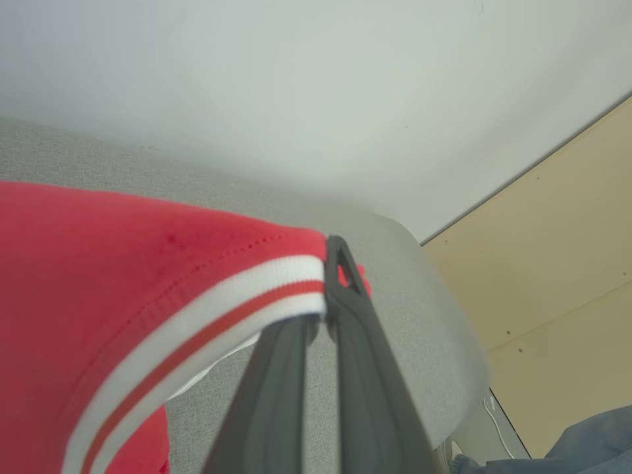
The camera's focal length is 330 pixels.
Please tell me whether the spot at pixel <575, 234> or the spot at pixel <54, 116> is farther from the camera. the spot at pixel <575, 234>
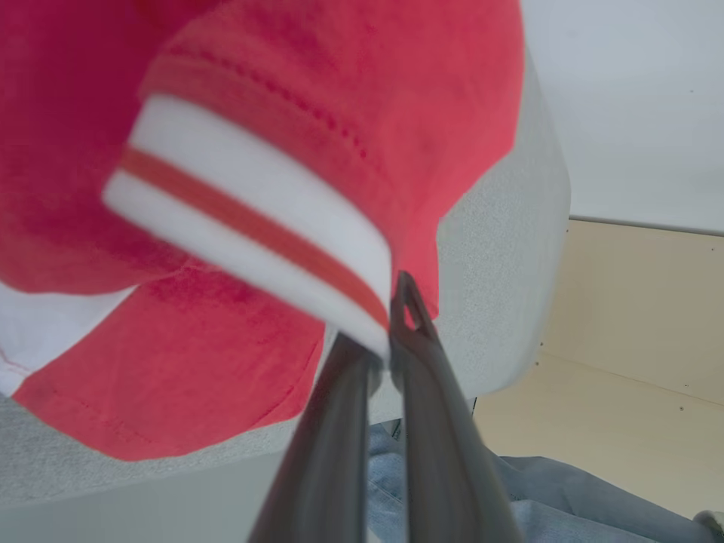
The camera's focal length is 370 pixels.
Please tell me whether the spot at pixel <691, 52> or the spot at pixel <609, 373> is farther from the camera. the spot at pixel <609, 373>
